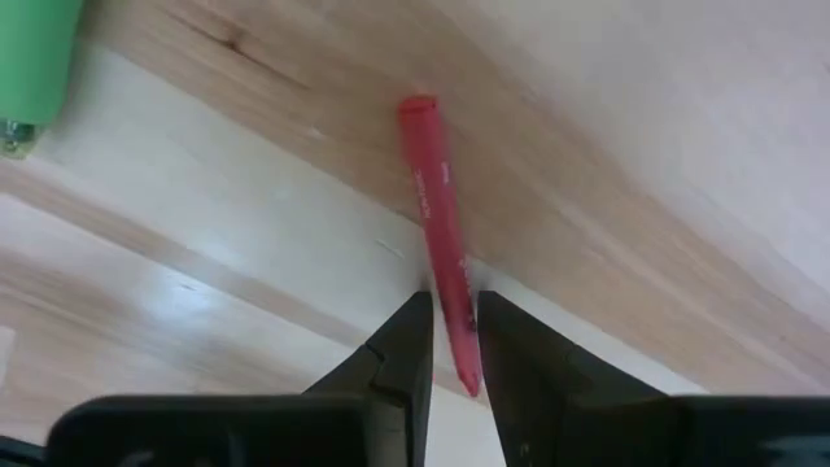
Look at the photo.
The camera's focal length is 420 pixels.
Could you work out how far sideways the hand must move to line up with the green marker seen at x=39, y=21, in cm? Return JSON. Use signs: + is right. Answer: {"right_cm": -7.2}
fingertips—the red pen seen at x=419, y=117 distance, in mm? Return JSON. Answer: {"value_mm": 51}
